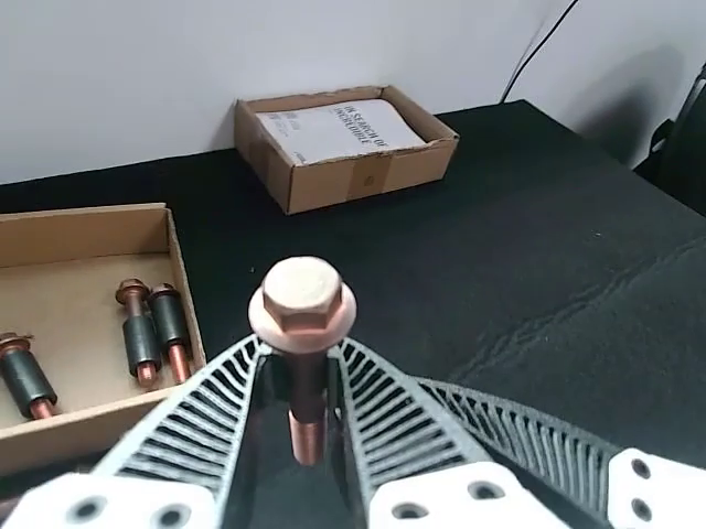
Q1. Tell me how far into the scene the spot at column 95, row 245 sits, measured from the camera. (in cm) Digits only.
A1. 34.4

Q2. Is the spot at column 364, row 277 set back farther from the camera than the spot at column 18, row 478? Answer yes or no.
A2. yes

Q3. Estimate depth: the spot at column 386, row 450. (in cm) Digits only.
A3. 8.6

Q4. What's the distance from my viewpoint to the spot at column 66, row 239? (in cm) Digits only.
A4. 33.1

